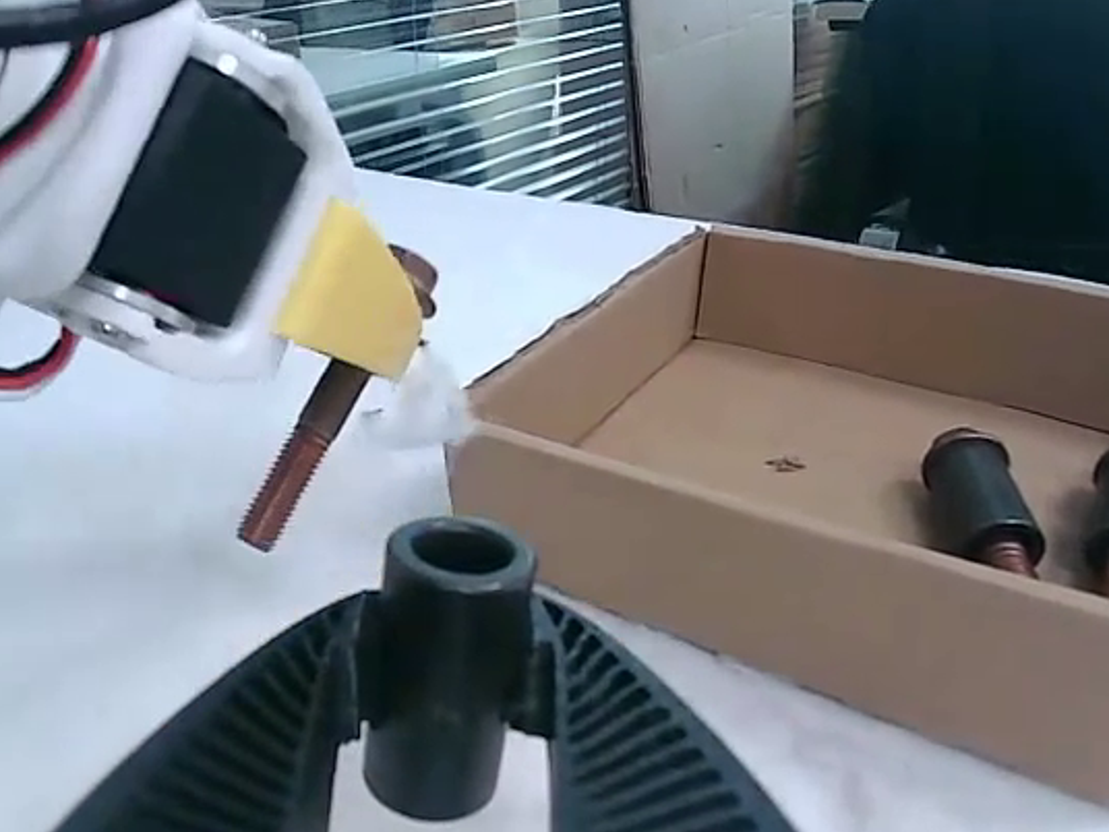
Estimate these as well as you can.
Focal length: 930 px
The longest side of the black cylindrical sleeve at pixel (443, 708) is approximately 0.040 m.
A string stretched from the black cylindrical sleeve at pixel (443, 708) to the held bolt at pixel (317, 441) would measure 0.086 m.
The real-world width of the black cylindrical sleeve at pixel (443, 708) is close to 0.020 m.
